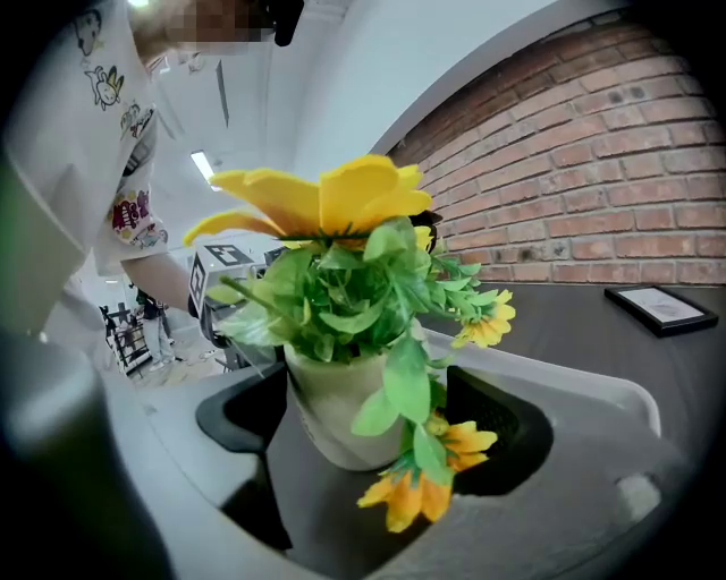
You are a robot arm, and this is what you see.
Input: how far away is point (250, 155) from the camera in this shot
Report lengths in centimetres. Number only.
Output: 205.7
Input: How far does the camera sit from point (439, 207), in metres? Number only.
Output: 0.608
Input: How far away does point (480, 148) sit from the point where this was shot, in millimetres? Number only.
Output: 396
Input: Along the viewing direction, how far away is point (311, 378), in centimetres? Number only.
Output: 8.3
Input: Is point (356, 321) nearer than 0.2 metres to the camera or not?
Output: Yes.
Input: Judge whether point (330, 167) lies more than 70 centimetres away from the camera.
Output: Yes.
